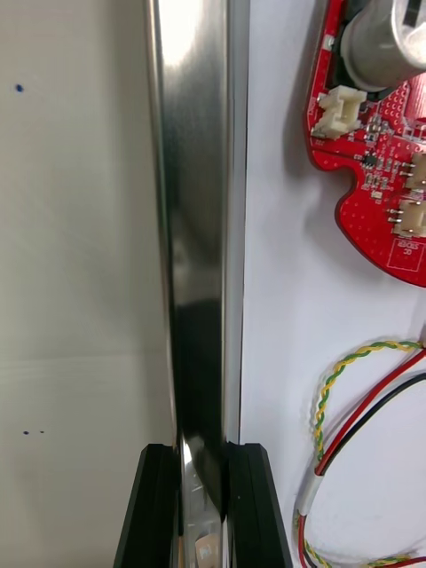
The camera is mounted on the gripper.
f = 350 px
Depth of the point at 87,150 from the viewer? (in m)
I'd estimate 0.097 meters.

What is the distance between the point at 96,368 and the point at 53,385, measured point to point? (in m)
About 0.018 meters apart.

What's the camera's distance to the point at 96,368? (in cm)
Looks like 12.7 centimeters.

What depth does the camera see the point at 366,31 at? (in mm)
Depth: 83 millimeters.

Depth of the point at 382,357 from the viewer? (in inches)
The depth is 5.4 inches.

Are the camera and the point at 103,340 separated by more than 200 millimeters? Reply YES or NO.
NO

